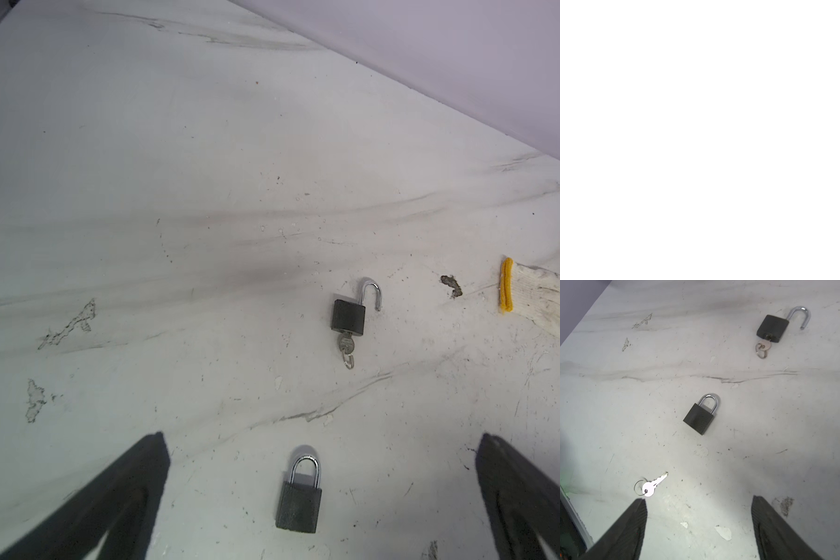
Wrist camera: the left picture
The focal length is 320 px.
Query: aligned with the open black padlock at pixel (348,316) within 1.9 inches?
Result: No.
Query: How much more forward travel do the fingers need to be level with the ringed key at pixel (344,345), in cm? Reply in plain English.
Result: The remaining forward travel before the fingers are even with the ringed key at pixel (344,345) is 18.4 centimeters.
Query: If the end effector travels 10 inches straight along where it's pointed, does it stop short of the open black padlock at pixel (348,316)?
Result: No.
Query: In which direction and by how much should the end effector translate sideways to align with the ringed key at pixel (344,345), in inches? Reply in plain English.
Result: The side offset from the fingertips to the ringed key at pixel (344,345) works out to 0.9 inches to the right.
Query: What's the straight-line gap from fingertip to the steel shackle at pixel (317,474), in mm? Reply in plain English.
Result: Measured at the fingertips, my distance to the steel shackle at pixel (317,474) is 202 millimeters.
